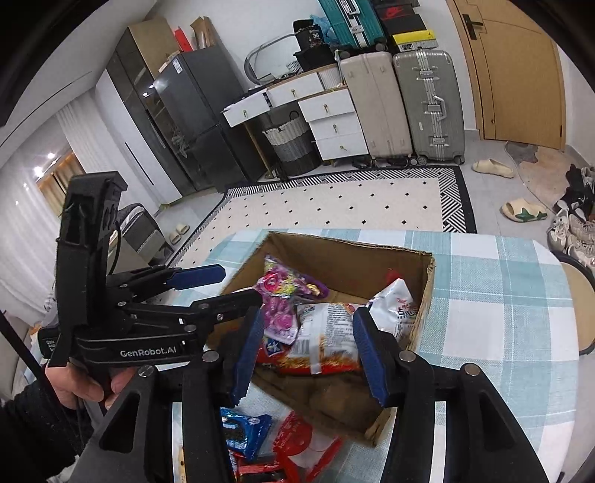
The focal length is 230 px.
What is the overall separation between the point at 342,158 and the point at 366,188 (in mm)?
513

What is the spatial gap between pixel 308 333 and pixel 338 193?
1.26 m

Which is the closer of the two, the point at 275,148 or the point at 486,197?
the point at 486,197

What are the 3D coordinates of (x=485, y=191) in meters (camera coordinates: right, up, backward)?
(0.941, 0.350, -0.908)

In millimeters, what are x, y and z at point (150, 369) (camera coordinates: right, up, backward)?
(-57, -41, -61)

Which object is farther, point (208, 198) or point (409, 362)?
point (208, 198)

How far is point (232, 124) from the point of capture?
151.6 centimetres

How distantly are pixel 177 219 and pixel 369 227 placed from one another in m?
2.26

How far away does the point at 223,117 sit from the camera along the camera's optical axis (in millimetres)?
1581

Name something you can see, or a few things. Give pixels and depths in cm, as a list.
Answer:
- purple bag (282,297): 22.5 cm
- white-and-orange bag (323,334): 19.7 cm

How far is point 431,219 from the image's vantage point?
93.7 centimetres

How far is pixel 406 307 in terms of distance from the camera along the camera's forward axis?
0.17 metres

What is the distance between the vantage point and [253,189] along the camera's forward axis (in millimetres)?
1909

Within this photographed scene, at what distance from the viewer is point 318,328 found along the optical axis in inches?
7.92

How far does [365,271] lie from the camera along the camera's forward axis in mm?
237

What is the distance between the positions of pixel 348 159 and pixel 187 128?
4.966 ft

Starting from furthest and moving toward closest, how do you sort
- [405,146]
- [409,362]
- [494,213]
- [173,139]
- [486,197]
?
1. [173,139]
2. [405,146]
3. [486,197]
4. [494,213]
5. [409,362]

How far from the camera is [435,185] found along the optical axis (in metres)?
1.08
